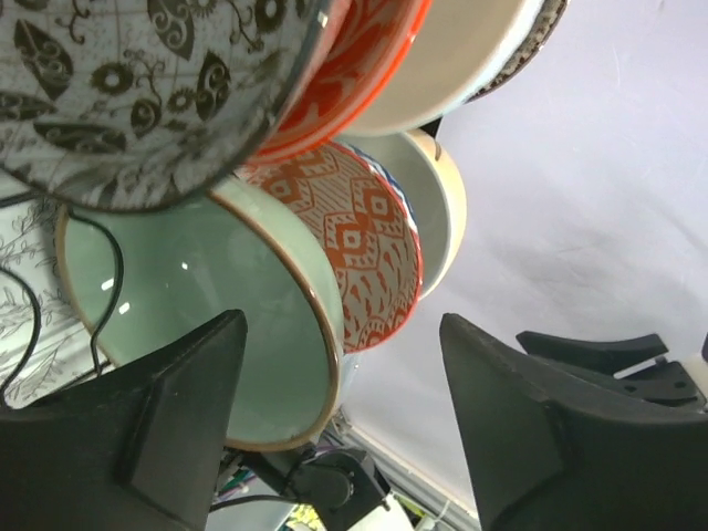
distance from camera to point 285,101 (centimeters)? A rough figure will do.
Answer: 6
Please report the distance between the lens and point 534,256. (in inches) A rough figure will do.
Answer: 21
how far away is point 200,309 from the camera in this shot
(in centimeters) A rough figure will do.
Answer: 20
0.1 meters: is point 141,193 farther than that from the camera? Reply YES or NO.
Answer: NO.
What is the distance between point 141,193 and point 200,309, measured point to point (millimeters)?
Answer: 121
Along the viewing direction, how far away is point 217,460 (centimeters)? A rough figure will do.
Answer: 12
